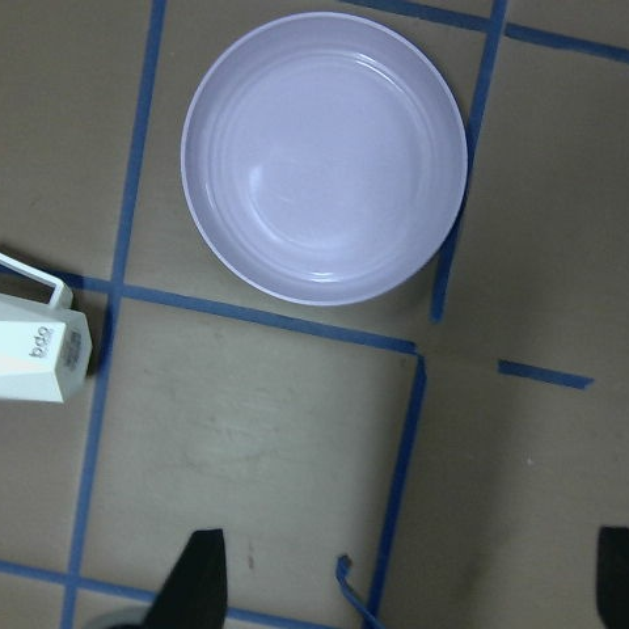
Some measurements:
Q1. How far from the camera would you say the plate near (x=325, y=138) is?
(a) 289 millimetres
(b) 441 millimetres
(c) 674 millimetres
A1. b

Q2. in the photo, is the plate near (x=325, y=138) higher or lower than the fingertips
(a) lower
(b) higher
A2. b

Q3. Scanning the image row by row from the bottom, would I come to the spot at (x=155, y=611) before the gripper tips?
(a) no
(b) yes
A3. b

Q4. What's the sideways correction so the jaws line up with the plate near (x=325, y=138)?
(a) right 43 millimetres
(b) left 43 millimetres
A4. b

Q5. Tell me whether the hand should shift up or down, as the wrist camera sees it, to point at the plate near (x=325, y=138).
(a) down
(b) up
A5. b

